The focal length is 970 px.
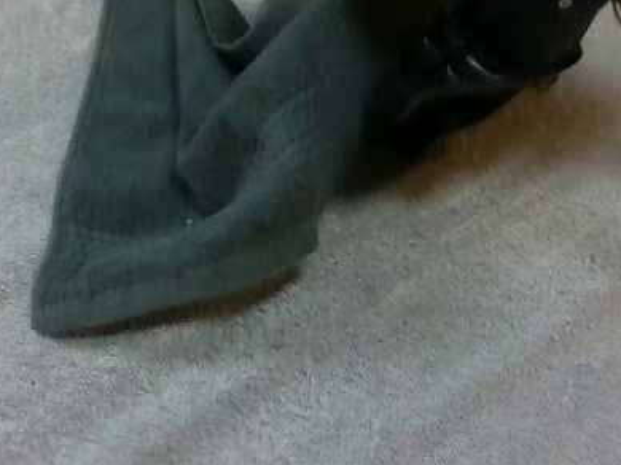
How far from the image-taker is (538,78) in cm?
45.1

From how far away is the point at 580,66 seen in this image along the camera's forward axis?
589 millimetres

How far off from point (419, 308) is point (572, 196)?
4.71 inches

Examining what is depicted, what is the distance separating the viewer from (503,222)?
50.4 centimetres

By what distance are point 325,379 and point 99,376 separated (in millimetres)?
99

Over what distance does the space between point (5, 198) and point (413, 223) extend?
0.654ft

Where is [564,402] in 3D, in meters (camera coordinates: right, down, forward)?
(0.118, 0.079, 0.442)

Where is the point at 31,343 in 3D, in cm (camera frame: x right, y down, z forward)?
(-12.2, 4.9, 43.0)

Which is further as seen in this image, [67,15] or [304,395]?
[67,15]

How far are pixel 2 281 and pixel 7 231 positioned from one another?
0.092ft

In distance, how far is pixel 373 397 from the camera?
0.432 m

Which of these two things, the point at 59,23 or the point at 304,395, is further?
the point at 59,23

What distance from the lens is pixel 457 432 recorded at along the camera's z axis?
426mm

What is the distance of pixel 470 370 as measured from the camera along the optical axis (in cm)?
44.6

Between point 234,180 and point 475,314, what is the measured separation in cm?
13.3

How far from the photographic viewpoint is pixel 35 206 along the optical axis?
1.563 feet

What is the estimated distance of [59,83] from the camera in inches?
20.69

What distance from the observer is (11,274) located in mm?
451

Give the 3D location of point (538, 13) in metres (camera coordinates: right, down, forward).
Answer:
(0.099, -0.094, 0.420)
